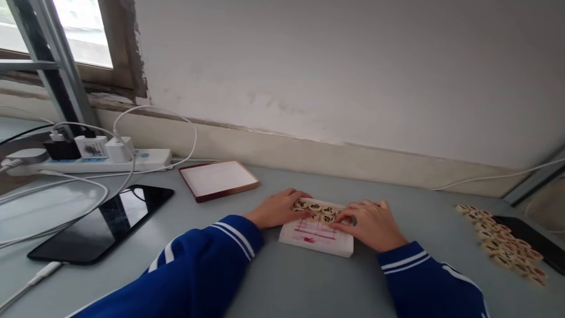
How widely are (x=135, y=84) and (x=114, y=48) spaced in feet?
0.269

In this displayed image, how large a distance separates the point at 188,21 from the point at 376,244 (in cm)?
59.6

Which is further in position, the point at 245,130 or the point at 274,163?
the point at 274,163

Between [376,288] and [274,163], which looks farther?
[274,163]

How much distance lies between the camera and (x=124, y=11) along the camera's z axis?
354mm

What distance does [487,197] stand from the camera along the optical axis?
0.565 metres

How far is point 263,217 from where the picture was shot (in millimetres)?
323

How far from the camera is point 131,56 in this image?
40.9 centimetres

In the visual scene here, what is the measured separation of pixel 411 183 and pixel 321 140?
0.317 meters

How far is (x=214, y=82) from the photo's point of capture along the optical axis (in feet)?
1.398

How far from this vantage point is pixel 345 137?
1.563 ft

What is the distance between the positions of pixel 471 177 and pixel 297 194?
20.46 inches

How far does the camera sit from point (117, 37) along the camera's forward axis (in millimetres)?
389

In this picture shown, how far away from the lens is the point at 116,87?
18.04 inches

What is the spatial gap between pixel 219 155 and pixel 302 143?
209 mm

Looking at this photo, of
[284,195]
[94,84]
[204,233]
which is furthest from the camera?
[94,84]

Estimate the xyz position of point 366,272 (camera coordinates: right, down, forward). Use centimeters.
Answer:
(12.9, 22.8, 31.3)

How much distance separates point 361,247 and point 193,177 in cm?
36.2

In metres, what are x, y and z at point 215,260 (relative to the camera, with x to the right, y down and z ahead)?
(-0.074, 0.151, 0.253)

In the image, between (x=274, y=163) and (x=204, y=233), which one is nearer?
(x=204, y=233)

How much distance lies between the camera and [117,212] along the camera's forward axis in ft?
2.228

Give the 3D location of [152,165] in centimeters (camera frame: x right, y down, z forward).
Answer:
(-26.3, 1.4, 46.0)

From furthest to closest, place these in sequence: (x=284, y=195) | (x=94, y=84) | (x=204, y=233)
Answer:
(x=94, y=84), (x=284, y=195), (x=204, y=233)
